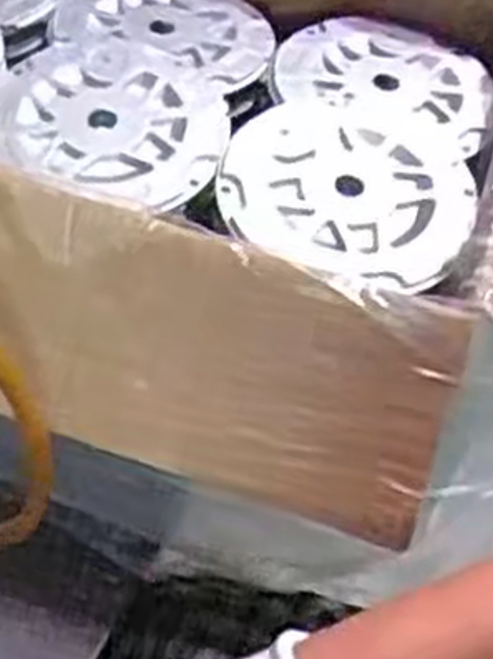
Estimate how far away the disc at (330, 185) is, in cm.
63.4
